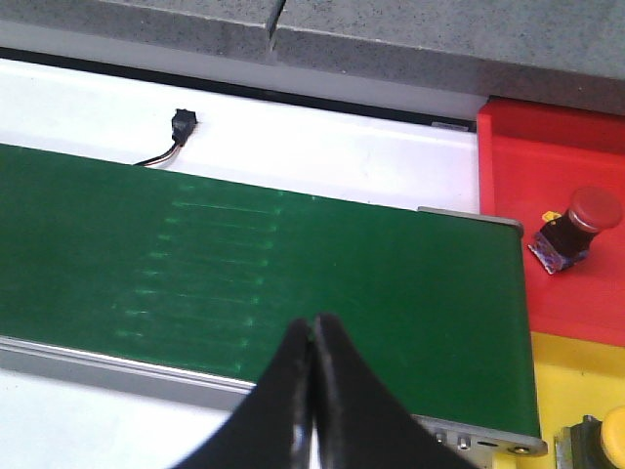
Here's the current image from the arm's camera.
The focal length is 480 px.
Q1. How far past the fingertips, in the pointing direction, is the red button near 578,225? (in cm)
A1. About 24.6 cm

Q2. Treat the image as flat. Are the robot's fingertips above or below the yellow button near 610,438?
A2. Above

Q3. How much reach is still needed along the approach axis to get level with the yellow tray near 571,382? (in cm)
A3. About 20.1 cm

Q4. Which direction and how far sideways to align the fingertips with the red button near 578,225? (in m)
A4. Right by 0.198 m

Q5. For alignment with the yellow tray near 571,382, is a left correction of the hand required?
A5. Nope

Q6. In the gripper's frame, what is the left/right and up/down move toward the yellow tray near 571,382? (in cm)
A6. Right by 19.1 cm; down by 16.7 cm

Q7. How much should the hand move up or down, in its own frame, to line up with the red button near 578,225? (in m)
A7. Down by 0.059 m

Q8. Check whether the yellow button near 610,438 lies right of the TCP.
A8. Yep

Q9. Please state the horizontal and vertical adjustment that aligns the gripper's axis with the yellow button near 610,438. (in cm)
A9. Right by 16.4 cm; down by 13.6 cm

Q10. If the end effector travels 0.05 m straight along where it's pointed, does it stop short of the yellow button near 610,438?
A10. Yep

